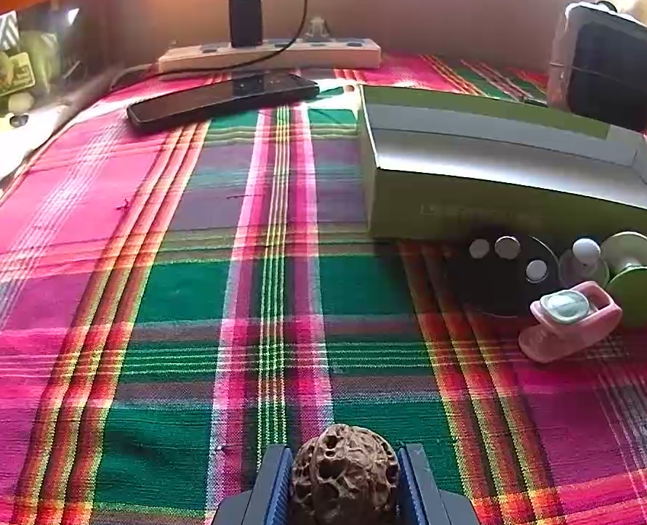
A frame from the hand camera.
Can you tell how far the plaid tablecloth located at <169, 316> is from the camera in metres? 0.169 meters
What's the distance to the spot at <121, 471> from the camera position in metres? 0.116 meters
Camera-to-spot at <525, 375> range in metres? 0.147 meters
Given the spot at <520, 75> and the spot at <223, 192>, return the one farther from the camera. the spot at <520, 75>
